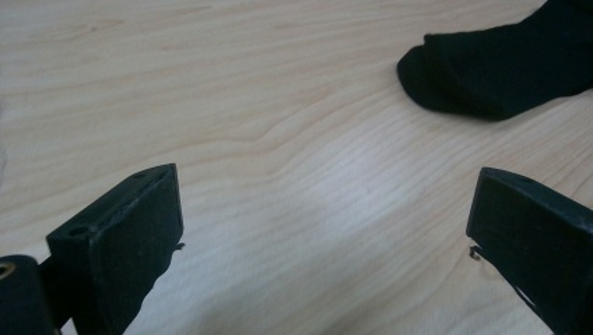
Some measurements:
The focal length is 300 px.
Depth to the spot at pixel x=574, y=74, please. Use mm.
~236 mm.

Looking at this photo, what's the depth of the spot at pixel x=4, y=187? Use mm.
~139 mm.

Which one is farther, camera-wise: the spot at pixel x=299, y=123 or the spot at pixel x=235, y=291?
The spot at pixel x=299, y=123.

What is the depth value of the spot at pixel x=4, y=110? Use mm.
~168 mm.

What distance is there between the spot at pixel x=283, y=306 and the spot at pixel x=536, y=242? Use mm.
~85 mm.

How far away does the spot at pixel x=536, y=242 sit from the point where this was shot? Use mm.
~69 mm.

